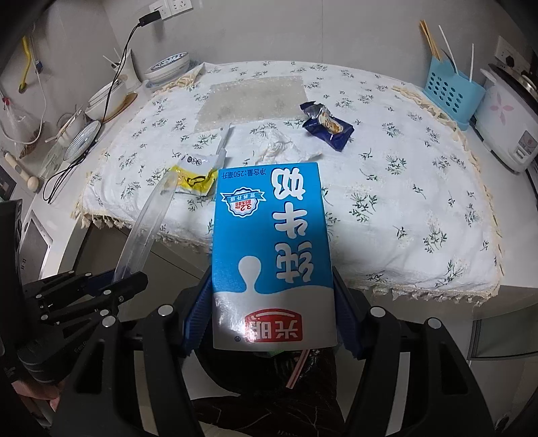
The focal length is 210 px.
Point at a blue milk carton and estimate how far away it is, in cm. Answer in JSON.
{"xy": [273, 298], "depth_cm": 9.8}
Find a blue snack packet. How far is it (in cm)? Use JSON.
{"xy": [322, 125], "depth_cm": 27.5}
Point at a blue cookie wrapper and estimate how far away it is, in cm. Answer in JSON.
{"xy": [337, 142], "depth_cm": 28.4}
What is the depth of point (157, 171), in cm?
30.8
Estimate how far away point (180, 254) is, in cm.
70.9
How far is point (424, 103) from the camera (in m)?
0.34
